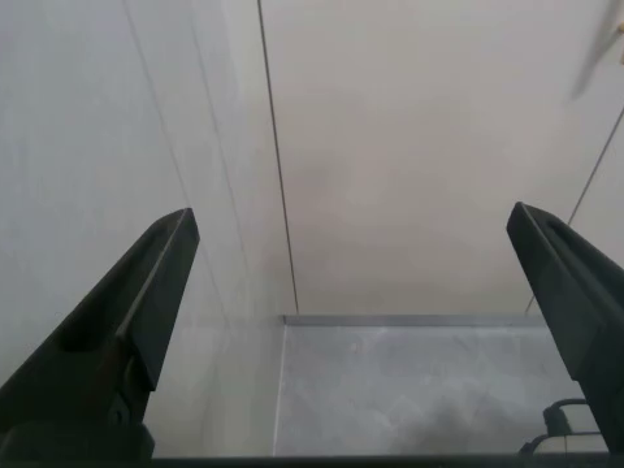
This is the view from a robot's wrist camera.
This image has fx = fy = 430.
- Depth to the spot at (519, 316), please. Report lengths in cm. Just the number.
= 81
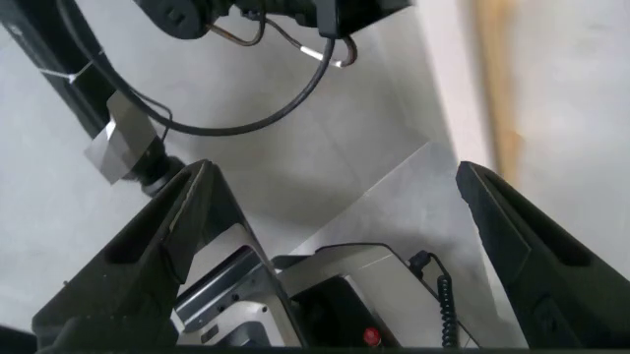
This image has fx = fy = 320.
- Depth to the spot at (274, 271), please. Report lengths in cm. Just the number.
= 49
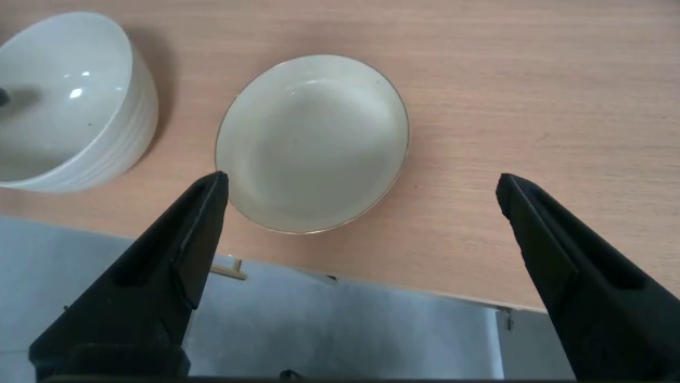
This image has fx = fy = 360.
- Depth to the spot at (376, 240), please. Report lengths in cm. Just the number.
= 25
